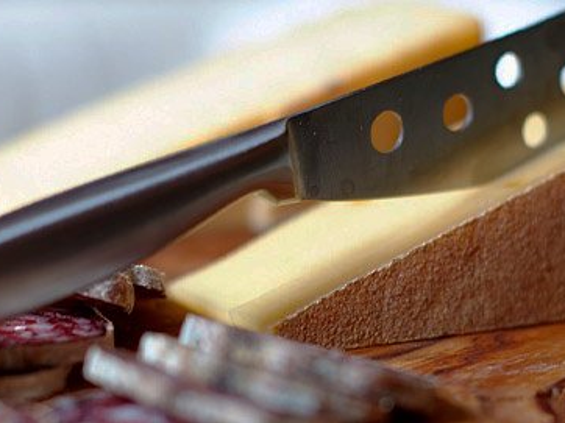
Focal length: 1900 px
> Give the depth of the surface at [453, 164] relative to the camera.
469 mm
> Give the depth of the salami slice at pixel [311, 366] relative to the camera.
369 mm
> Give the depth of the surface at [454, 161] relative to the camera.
469 mm
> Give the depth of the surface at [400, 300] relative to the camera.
450 mm
